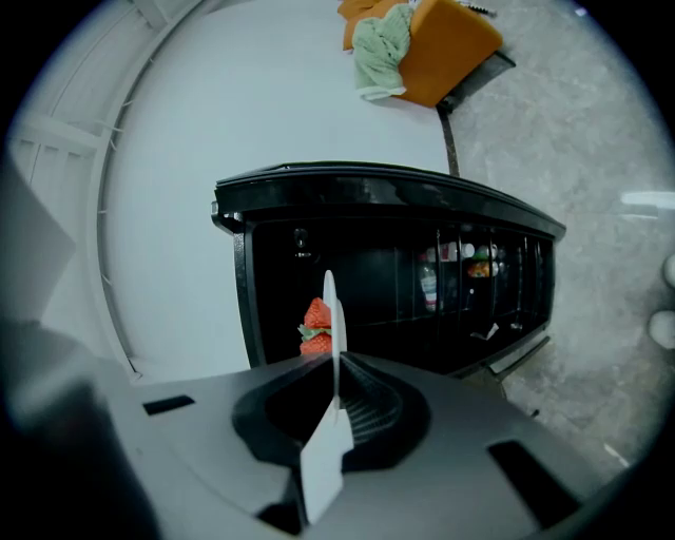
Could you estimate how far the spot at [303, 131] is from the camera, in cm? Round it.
Approx. 67cm.
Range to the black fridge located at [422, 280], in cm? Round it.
Approx. 56cm.
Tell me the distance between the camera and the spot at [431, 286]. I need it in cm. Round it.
Approx. 54cm.
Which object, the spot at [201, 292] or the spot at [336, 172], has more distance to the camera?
The spot at [201, 292].
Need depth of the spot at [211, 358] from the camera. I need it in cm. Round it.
Approx. 74cm.
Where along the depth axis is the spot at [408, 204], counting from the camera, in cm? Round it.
Approx. 20cm.
